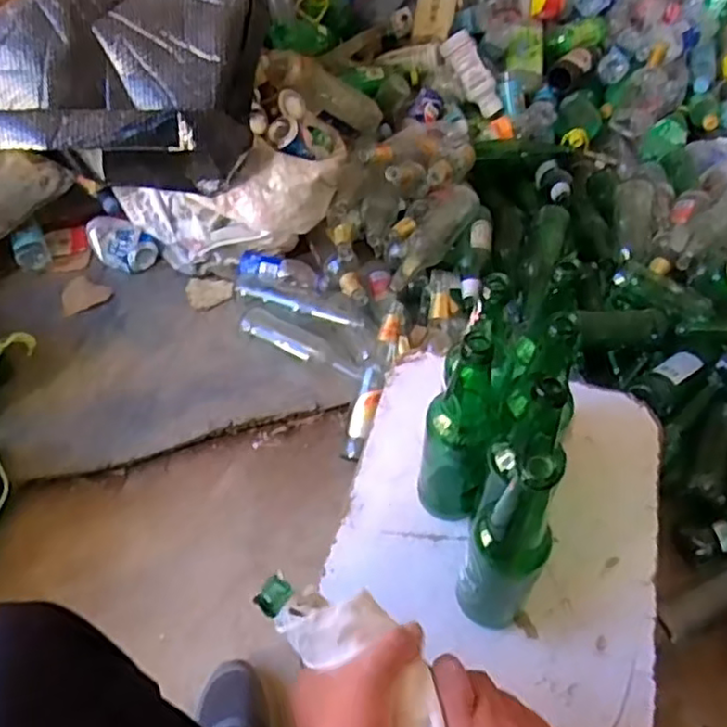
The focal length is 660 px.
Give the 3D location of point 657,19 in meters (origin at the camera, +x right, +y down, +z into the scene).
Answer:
(0.669, -0.783, 1.501)

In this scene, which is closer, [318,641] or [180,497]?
[318,641]

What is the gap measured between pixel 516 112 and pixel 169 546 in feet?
3.606

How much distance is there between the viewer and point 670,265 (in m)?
1.081

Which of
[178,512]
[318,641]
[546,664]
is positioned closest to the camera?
[318,641]

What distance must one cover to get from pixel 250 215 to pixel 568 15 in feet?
2.891

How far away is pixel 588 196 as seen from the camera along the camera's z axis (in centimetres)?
126.9

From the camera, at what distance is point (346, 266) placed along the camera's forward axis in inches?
46.18

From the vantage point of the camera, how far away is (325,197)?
1.181m

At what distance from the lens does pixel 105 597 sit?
924 millimetres

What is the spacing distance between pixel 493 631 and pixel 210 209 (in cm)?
83.6

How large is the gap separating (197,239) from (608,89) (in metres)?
0.943

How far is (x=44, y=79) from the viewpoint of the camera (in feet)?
3.302

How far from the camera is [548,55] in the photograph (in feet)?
4.833

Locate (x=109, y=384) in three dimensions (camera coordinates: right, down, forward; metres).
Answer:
(-0.421, 0.035, 1.097)

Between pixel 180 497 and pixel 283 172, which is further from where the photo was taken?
pixel 283 172

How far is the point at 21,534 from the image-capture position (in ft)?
3.168

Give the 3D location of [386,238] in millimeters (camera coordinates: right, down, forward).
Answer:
(39, -215, 1140)

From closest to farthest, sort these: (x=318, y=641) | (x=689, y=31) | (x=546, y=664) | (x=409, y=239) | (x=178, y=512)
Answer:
(x=318, y=641)
(x=546, y=664)
(x=178, y=512)
(x=409, y=239)
(x=689, y=31)

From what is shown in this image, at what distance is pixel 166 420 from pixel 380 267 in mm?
461

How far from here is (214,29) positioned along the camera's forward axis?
1014 mm

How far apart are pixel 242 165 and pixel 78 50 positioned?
0.290 m

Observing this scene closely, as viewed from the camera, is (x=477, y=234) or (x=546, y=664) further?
(x=477, y=234)
